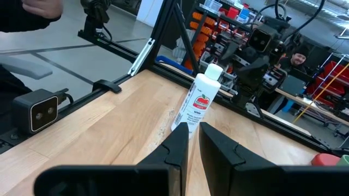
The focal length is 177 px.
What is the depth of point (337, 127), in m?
3.957
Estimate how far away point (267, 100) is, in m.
2.377
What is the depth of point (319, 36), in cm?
365.3
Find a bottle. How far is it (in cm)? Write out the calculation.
Pixel: (199, 103)
Edges: (187, 94), (209, 105)
Size in pixels = √((209 - 187)² + (105 - 94)²) = 25 px
Actual size ≈ 4.7 cm
Distance from the camera = focal length · actual size / size in pixels = 177 · 4.7 / 25 = 33.3 cm
